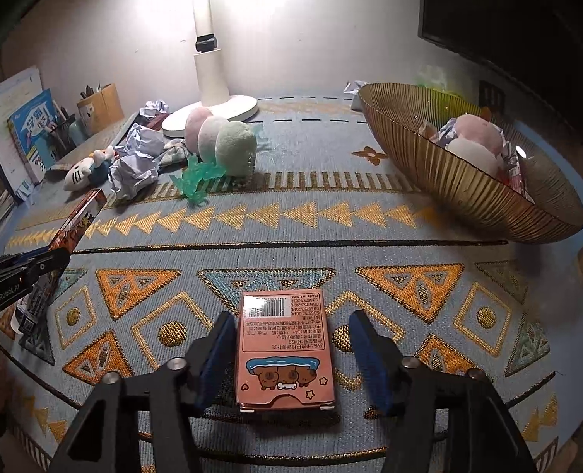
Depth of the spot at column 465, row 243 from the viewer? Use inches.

about 6.2 inches

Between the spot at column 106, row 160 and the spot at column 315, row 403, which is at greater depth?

the spot at column 106, row 160

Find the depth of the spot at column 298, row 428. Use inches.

about 3.3 inches

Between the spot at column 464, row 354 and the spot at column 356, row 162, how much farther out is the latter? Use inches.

about 5.1 inches

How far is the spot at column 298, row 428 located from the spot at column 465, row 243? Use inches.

about 7.0 inches

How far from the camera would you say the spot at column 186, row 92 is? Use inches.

about 15.1 inches

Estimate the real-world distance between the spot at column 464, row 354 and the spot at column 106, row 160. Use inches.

about 15.9 inches

